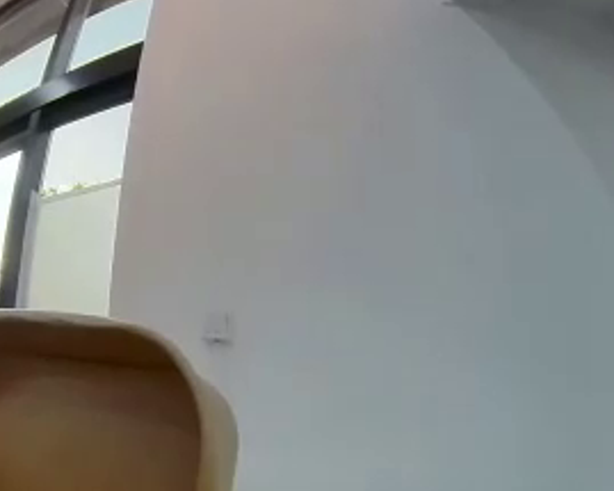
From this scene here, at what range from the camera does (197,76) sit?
46.42 inches

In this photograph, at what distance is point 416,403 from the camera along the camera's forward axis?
775mm

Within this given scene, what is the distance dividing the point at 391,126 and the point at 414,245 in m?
0.351

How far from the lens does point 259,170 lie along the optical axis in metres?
1.023

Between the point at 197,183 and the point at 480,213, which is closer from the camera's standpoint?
the point at 480,213

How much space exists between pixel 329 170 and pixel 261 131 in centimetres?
24.6

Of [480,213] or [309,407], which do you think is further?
[480,213]

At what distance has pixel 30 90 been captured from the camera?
175.1 centimetres

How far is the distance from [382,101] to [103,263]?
1.255 m

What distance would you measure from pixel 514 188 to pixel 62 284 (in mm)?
1782

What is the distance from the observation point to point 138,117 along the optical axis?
1.160 metres

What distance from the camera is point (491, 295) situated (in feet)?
2.779

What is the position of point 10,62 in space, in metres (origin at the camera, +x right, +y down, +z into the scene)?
(-2.106, -1.606, 2.053)

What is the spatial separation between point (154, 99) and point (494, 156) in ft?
3.553

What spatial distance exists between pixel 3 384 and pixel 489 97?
1.253m

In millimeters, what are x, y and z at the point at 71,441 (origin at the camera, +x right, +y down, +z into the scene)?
(-95, 77, 103)

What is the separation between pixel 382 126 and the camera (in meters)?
1.027

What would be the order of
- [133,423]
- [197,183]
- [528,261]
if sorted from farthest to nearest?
[197,183] > [528,261] > [133,423]

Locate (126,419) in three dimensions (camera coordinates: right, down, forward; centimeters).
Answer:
(-6.8, 6.5, 10.8)

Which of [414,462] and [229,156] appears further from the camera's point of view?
[229,156]

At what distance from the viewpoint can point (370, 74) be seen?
3.585 ft

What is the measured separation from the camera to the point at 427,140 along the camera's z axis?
3.283ft

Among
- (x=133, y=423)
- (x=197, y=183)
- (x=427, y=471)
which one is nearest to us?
(x=133, y=423)
